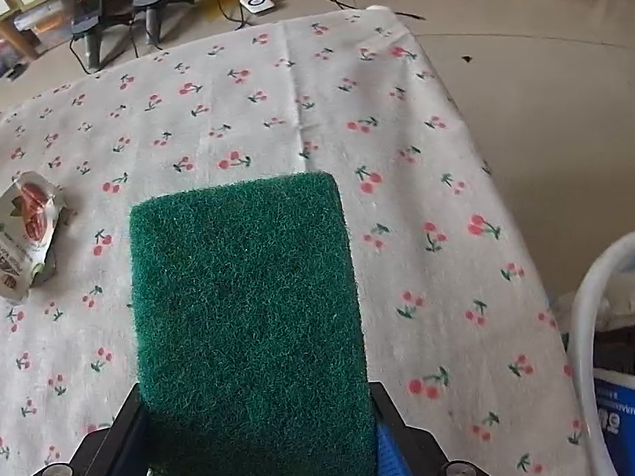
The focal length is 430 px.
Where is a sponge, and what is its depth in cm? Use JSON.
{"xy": [247, 314], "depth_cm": 10.2}
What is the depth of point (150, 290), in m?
0.11
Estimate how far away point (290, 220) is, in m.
0.11
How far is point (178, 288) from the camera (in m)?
0.10
